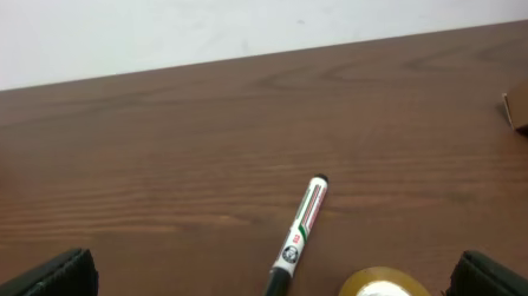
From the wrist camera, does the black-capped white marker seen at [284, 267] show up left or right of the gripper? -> right
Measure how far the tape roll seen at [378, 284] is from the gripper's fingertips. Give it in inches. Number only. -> 6.4
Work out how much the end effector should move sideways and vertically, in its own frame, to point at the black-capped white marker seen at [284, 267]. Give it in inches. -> 0.4 to the right; 4.8 down
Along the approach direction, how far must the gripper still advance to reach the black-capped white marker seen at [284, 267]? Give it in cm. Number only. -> 12.4
